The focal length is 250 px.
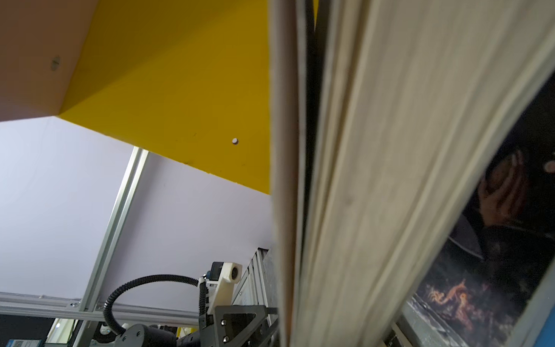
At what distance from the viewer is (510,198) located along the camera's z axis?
132 millimetres

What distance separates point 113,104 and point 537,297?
299 mm

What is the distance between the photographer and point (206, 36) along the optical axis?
227 millimetres

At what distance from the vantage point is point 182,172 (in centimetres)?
67.2

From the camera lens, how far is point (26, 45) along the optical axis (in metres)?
0.151

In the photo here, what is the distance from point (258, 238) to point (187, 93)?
61.7 cm

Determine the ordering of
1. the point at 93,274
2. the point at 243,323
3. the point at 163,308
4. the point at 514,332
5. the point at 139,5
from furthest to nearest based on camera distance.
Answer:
the point at 163,308 → the point at 93,274 → the point at 243,323 → the point at 139,5 → the point at 514,332

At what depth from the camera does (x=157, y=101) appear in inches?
8.94

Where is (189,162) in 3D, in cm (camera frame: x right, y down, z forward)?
(-7.7, -0.9, 24.4)

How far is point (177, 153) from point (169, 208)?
1.691ft

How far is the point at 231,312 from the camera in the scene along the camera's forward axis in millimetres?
383

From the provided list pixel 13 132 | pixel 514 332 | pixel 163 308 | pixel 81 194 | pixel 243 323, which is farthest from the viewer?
pixel 163 308

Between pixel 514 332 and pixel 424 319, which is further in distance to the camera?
pixel 424 319

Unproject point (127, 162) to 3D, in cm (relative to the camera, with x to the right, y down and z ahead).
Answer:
(-33.9, -2.3, 64.2)

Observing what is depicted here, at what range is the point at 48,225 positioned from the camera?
673mm

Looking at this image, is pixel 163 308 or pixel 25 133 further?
pixel 163 308

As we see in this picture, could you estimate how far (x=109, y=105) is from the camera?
0.718ft

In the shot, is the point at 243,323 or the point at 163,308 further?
the point at 163,308

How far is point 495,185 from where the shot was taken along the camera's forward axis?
0.464 ft

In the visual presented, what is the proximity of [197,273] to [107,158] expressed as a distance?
0.393 metres

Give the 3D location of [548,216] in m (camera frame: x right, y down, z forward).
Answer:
(0.141, 0.021, 0.114)

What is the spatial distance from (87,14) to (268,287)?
628 millimetres

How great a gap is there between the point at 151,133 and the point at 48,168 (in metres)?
0.547
